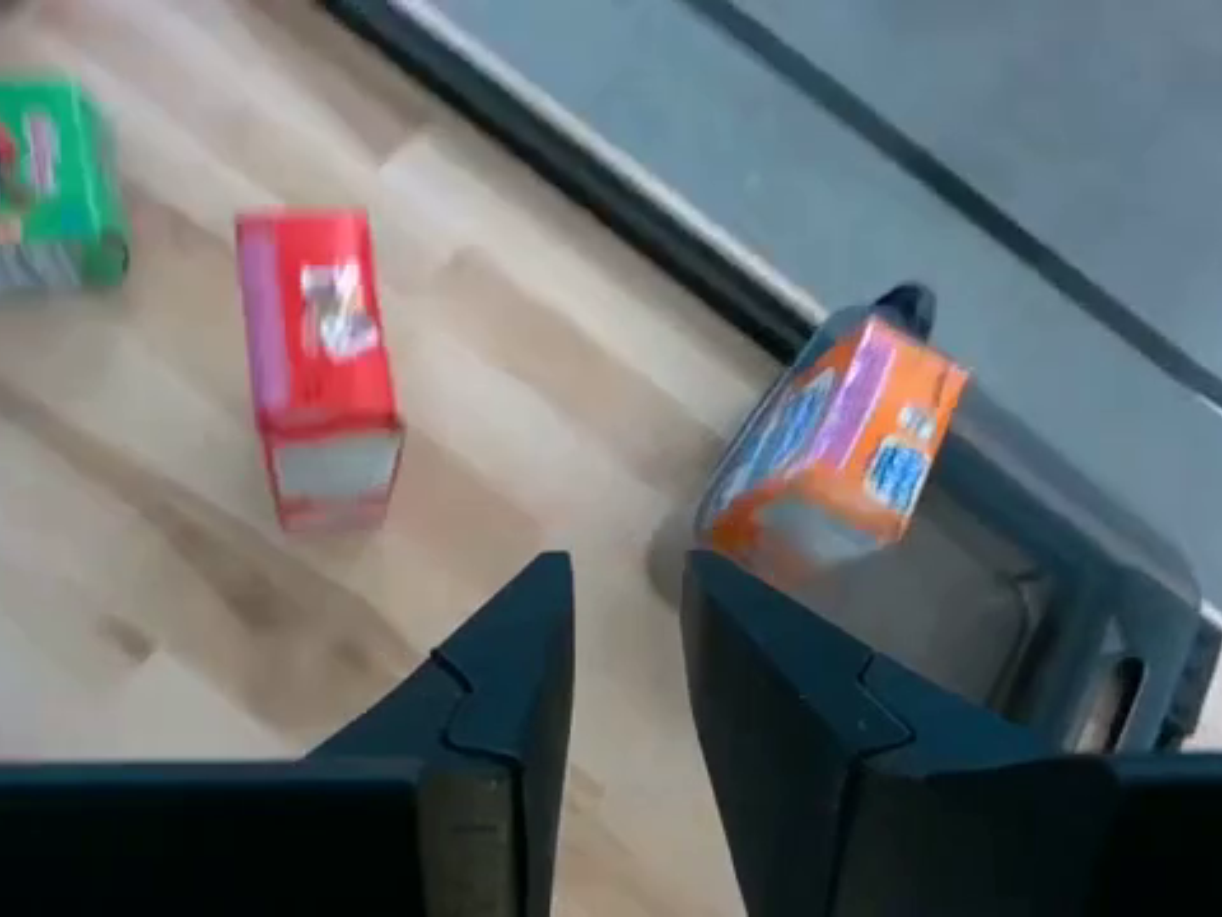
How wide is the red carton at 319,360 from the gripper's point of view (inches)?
About 1.5 inches.
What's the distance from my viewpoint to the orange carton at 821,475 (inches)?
10.2 inches from the camera.
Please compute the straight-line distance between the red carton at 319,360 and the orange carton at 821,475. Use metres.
They're about 0.155 metres apart.
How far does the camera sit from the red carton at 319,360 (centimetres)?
Roughly 23.4 centimetres from the viewpoint.
